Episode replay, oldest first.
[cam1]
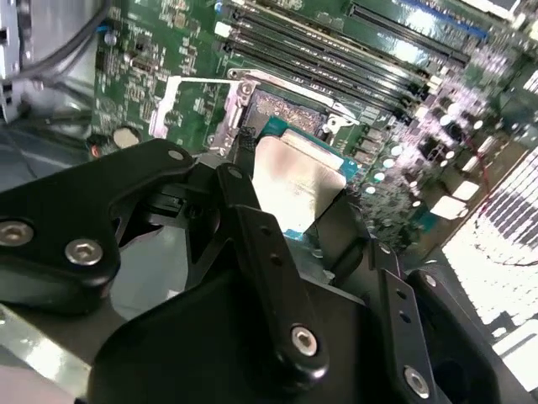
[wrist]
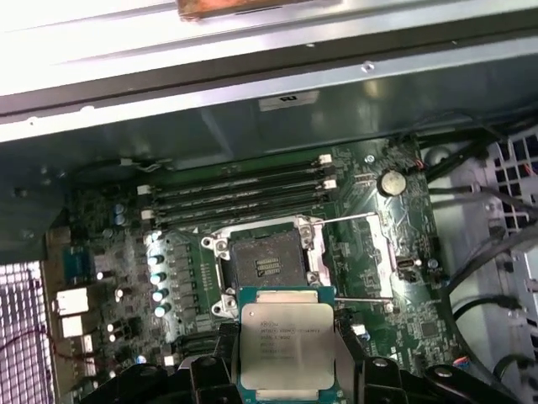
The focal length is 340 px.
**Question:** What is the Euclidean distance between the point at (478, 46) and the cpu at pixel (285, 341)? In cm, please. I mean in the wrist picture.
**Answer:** About 14.8 cm

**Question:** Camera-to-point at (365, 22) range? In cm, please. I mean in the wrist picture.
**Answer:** About 30.6 cm

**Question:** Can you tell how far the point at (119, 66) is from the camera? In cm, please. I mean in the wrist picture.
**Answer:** About 30.4 cm

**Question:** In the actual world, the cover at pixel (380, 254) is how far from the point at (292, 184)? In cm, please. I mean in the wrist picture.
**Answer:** About 9.0 cm

